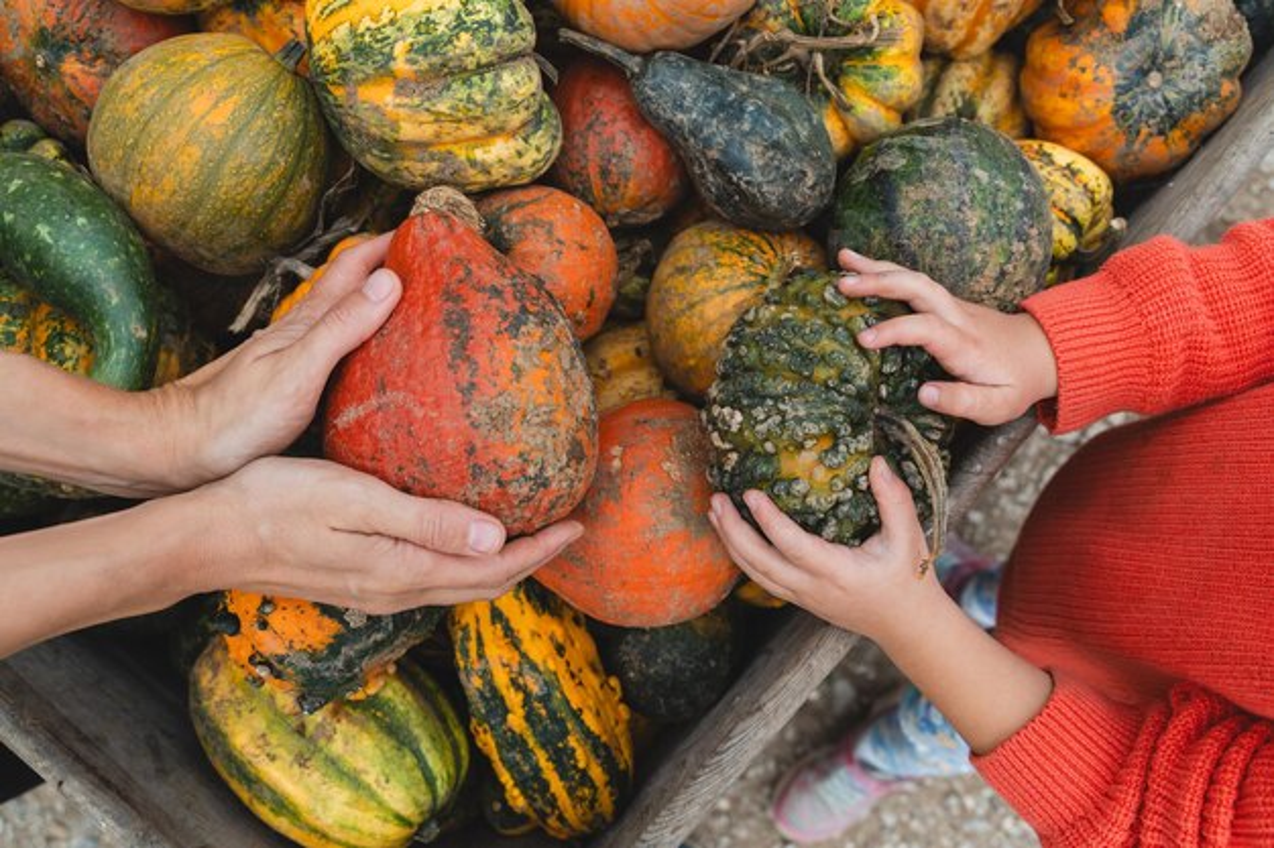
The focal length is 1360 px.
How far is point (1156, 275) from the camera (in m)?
0.699
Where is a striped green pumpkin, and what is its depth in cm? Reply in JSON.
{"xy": [544, 710], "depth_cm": 72.6}
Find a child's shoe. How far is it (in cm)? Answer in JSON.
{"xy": [827, 796], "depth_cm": 109.8}
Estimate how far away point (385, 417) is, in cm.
59.2
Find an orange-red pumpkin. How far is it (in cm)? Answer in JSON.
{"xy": [467, 379], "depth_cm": 58.6}
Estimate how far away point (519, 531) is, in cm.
62.9
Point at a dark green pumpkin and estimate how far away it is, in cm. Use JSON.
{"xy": [823, 411], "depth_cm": 63.7}
